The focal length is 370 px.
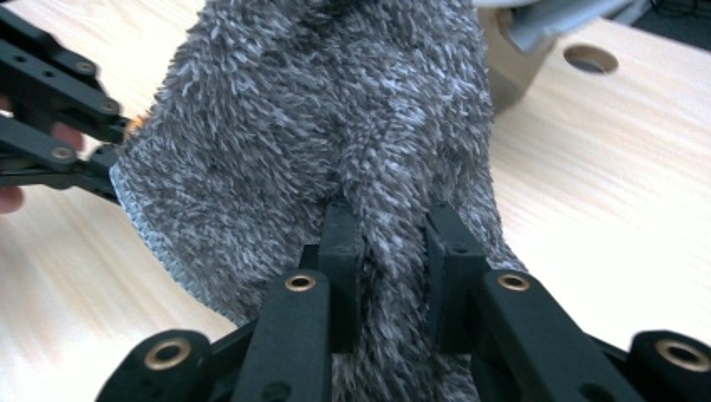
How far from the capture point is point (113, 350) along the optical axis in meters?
0.196

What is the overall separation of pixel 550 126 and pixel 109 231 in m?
0.336

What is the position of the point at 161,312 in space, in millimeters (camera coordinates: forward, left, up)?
(208, 111, -64)

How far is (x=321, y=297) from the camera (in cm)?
6.6

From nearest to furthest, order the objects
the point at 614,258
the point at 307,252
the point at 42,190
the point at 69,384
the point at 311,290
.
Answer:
the point at 311,290, the point at 307,252, the point at 69,384, the point at 614,258, the point at 42,190

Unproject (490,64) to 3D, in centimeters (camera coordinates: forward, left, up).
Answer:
(23.2, -8.7, 8.7)

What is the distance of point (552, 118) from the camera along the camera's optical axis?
30.2cm

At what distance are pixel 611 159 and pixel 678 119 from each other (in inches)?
3.39

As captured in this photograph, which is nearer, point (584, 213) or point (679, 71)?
point (584, 213)

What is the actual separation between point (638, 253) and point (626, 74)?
19.9cm

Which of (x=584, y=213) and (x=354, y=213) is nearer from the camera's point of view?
(x=354, y=213)

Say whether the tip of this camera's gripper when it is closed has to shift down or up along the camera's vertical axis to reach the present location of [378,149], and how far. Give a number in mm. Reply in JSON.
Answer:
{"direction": "up", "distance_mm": 19}

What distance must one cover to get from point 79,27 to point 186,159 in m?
0.399

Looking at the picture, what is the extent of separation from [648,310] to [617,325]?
0.023 meters

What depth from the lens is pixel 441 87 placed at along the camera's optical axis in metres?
0.099

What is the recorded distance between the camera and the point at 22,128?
14.1 cm

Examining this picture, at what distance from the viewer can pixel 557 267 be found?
22.4 cm

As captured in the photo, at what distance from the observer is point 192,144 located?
0.109 metres

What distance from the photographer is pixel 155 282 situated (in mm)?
219

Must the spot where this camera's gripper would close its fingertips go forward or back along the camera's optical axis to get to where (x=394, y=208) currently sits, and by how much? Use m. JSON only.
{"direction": "back", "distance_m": 0.025}

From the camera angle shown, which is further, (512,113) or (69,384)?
(512,113)

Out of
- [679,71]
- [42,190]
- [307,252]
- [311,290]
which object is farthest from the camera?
[679,71]

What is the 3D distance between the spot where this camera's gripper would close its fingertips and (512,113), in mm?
241

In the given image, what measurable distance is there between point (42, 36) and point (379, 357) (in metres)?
0.196

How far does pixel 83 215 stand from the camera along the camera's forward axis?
246 millimetres

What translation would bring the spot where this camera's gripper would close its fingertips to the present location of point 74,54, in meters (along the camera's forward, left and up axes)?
(0.054, 0.138, 0.074)

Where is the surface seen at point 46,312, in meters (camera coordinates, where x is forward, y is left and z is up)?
(0.208, 0.177, -0.064)
